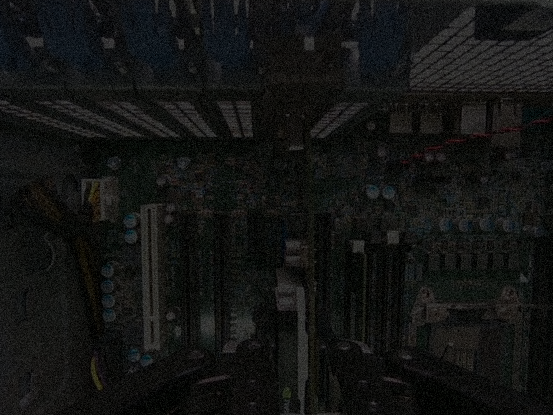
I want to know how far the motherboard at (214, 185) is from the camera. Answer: 21 cm.
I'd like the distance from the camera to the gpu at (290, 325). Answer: 13 cm.
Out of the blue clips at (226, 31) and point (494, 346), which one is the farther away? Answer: Point (494, 346).
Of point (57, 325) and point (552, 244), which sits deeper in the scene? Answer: Point (552, 244).
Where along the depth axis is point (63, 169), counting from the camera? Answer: 18 cm.
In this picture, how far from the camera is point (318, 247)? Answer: 21 cm.
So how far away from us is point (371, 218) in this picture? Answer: 22 cm.
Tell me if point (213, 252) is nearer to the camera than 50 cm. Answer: Yes.
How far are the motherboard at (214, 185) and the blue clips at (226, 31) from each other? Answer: 13 cm.
